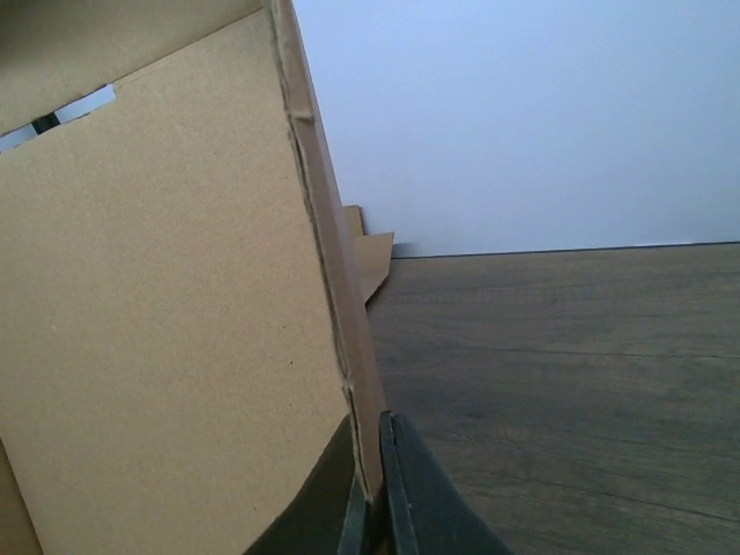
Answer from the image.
1. camera to pixel [192, 317] distance pls
Answer in inches. Roughly is fine.
6 in.
2. Give me the depth of pixel [607, 223]. Answer in inches. Roughly is fine.
19 in.
3. Estimate how far from the lens pixel [487, 37] is. Answer in inches. Roughly is fine.
18 in.
4. Tell me if pixel [22, 93] is farther away than pixel [489, 242].
No.
5. Distance from camera: which is greater, pixel [76, 56] or pixel [624, 465]?
Pixel [624, 465].
